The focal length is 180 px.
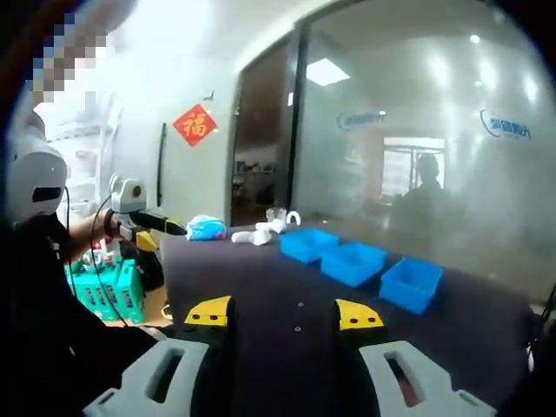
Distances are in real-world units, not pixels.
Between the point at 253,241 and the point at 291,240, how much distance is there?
15.7 cm

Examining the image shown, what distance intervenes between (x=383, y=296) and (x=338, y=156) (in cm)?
63.7

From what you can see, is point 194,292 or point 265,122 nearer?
point 194,292

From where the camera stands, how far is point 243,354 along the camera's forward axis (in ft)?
0.60

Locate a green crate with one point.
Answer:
(109,290)

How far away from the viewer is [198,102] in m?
1.39

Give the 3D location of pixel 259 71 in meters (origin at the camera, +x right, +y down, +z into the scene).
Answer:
(-0.265, -1.325, 1.317)

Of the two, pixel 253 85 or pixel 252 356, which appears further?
pixel 253 85

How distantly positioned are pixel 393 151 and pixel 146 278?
186.9 cm

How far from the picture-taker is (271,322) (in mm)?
255

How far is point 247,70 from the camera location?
1.47 m

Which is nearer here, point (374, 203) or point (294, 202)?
point (374, 203)

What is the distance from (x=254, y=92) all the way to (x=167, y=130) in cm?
88.1

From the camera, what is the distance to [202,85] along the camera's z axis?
1.36 metres

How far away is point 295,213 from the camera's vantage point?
96.4cm

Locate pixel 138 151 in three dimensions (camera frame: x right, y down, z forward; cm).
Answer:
(-137.0, -57.7, 120.2)

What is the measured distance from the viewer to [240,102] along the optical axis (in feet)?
5.26

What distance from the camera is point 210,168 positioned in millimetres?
1627
